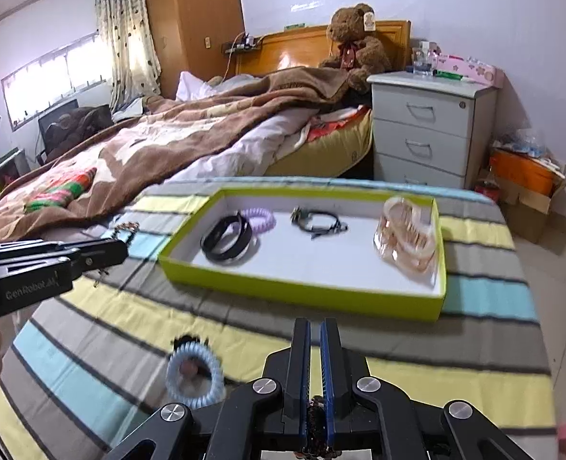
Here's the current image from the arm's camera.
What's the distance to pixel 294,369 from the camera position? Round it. Approximately 3 inches.
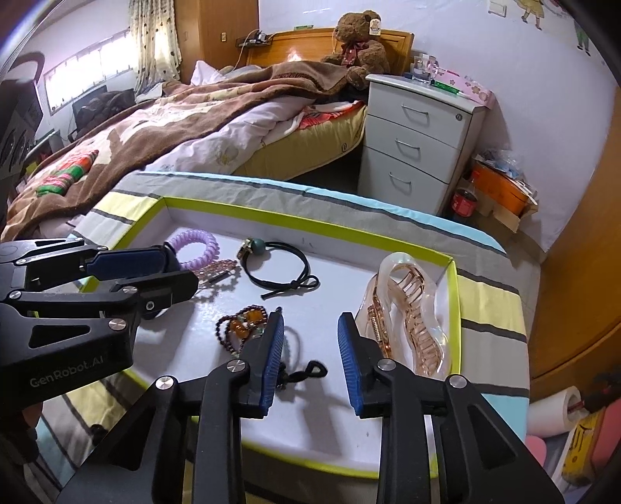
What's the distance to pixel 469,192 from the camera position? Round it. Approximately 31 inches.
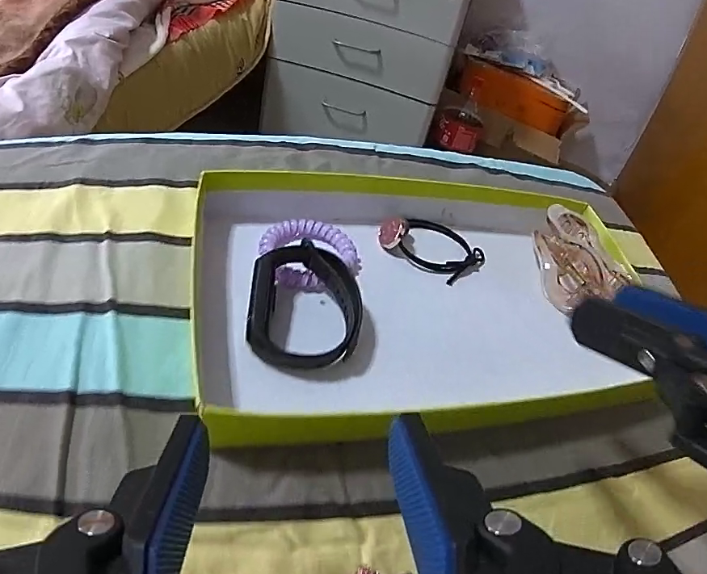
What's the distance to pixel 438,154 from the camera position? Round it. Approximately 16 inches.
